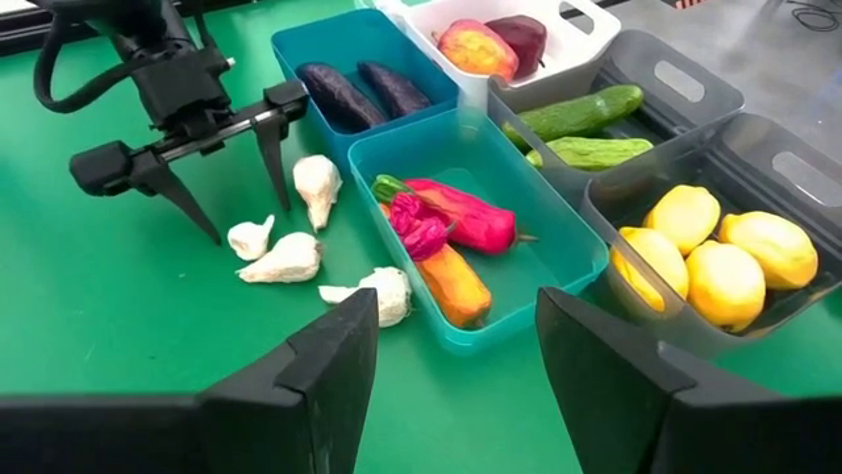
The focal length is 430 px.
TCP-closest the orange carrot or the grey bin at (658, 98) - The orange carrot
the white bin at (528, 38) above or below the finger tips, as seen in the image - Above
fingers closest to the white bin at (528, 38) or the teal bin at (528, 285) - The teal bin
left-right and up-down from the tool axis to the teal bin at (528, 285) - Right by 0.077 m, down by 0.101 m
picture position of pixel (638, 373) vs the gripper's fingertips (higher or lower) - Lower
